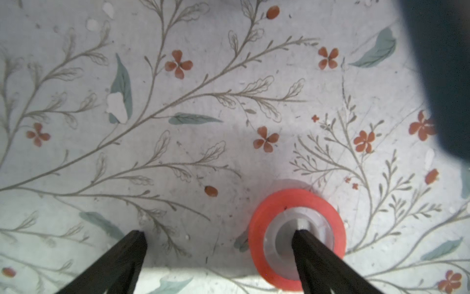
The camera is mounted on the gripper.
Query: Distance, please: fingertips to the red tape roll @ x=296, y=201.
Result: around 4.6 cm
